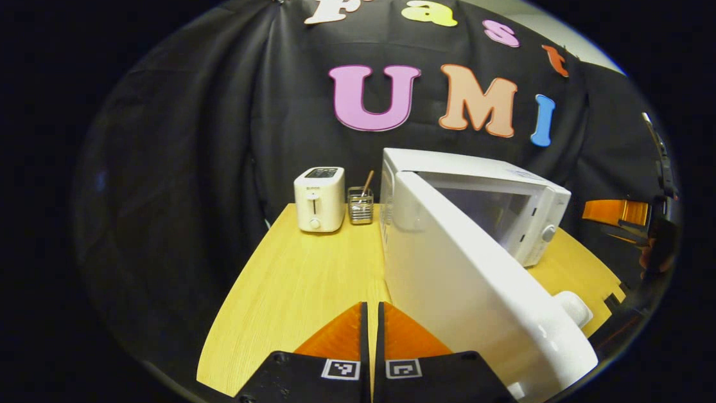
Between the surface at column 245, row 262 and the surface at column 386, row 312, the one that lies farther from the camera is the surface at column 245, row 262.
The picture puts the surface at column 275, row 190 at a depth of 74.4 centimetres.
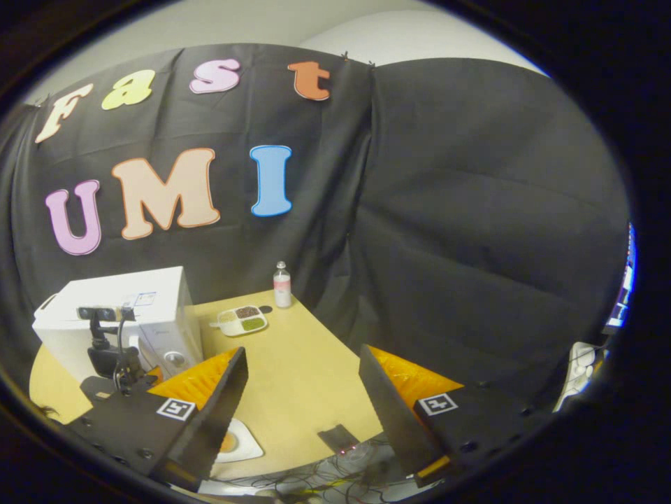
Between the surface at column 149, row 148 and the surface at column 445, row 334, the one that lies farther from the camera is the surface at column 445, row 334.
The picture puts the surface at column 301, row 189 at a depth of 84.2 centimetres.
